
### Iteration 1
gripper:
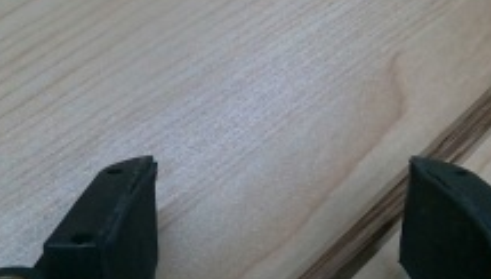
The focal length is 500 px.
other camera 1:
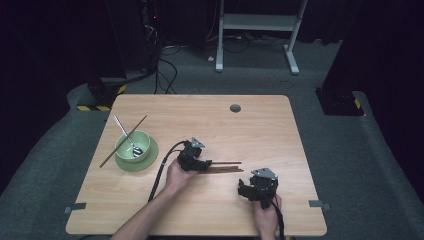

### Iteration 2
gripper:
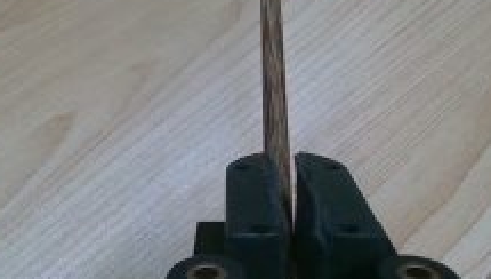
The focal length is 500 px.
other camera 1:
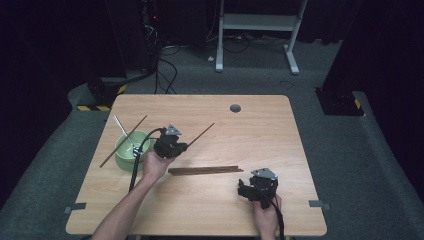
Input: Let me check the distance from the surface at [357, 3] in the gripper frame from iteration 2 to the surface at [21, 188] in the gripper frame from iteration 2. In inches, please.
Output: 5.9 inches
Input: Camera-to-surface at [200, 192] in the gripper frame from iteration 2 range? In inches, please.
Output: 6.6 inches
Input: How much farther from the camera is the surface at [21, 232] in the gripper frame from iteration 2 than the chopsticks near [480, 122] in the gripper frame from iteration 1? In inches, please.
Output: 1.1 inches
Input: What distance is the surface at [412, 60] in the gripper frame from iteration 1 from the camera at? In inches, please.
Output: 5.3 inches
